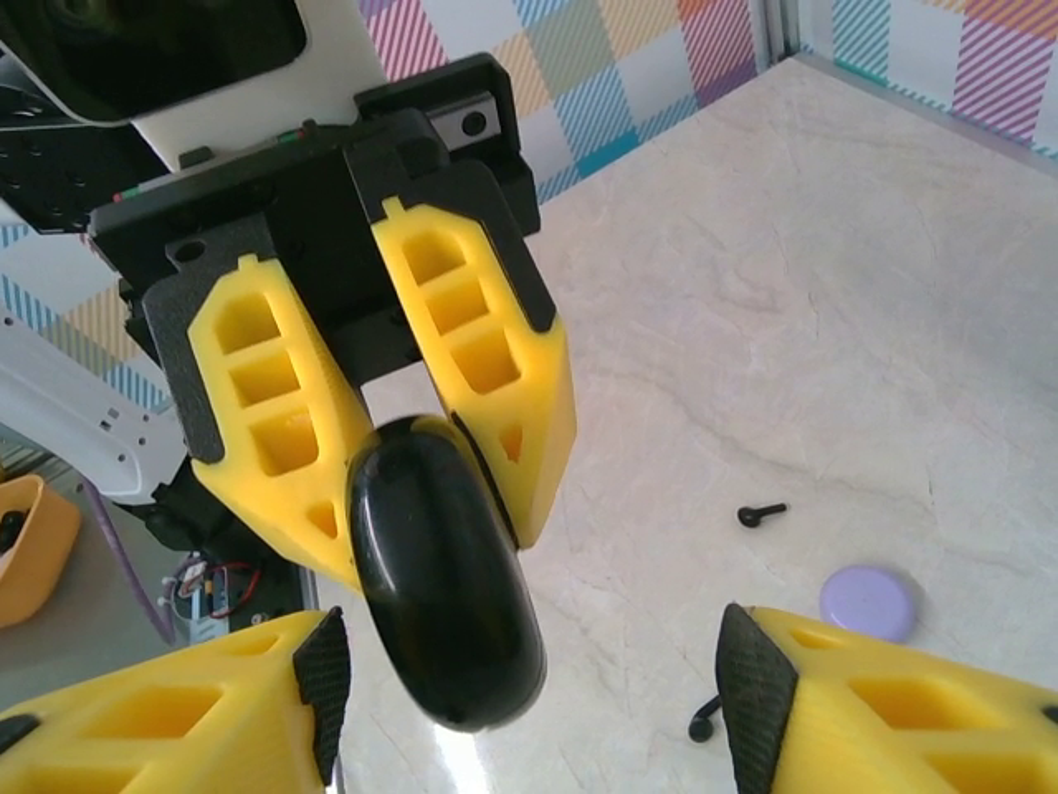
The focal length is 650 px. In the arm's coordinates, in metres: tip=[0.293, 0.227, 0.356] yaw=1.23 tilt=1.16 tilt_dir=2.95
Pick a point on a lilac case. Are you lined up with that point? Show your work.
Lilac case: at (870, 597)
Going straight down, the gripper lands at: (531, 644)
Offset right in the picture: about 0.097 m
Offset up in the picture: about 0.115 m
Picture right, in the arm's axes = (cos(yaw), sin(yaw)) = (cos(1.23), sin(1.23)) = (0.334, 0.942)
Picture up, in the arm's axes = (-sin(yaw), cos(yaw)) = (-0.942, 0.334)
Move = offset right * picture right + offset up * picture up = 0.097 * (0.334, 0.942) + 0.115 * (-0.942, 0.334) = (-0.076, 0.130) m
New position = tip + move = (0.293, 0.227) + (-0.076, 0.130) = (0.217, 0.357) m
Length of the move = sqrt((-0.076)^2 + 0.130^2) = 0.151 m
Lined up (within 0.02 m)? 0.151 >= 0.02, so no
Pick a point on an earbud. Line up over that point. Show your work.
Earbud: at (762, 515)
Going straight down, the gripper lands at: (531, 644)
Offset right in the picture: about 0.051 m
Offset up in the picture: about 0.186 m
Picture right, in the arm's axes = (cos(yaw), sin(yaw)) = (cos(1.23), sin(1.23)) = (0.334, 0.942)
Picture up, in the arm's axes = (-sin(yaw), cos(yaw)) = (-0.942, 0.334)
Move = offset right * picture right + offset up * picture up = 0.051 * (0.334, 0.942) + 0.186 * (-0.942, 0.334) = (-0.158, 0.110) m
New position = tip + move = (0.293, 0.227) + (-0.158, 0.110) = (0.135, 0.337) m
Length of the move = sqrt((-0.158)^2 + 0.110^2) = 0.193 m
Lined up to begin with (within 0.02 m)? 0.193 >= 0.02, so no
